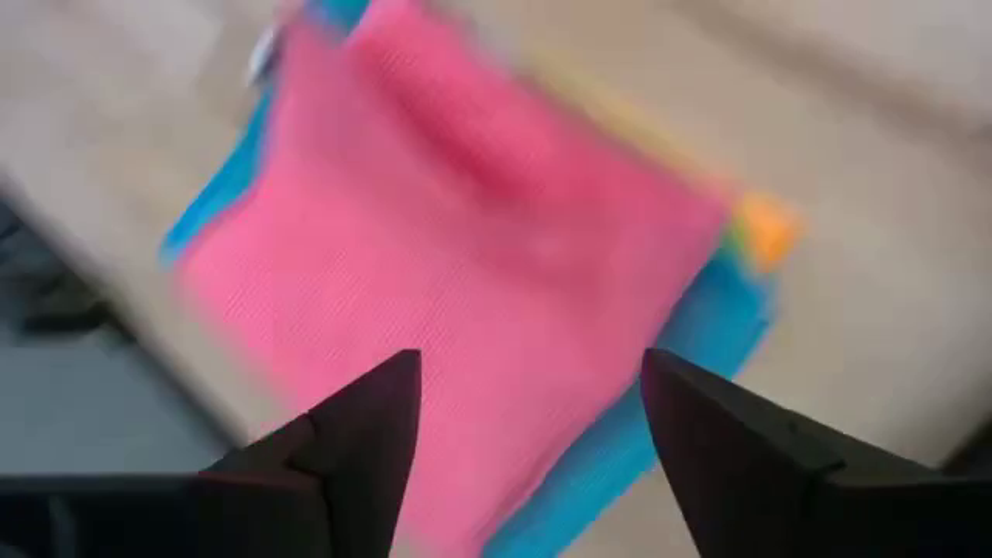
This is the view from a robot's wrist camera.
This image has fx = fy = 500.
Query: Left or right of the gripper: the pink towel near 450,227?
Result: From what I can see, left.
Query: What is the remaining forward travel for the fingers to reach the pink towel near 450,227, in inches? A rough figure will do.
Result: 3 in more.
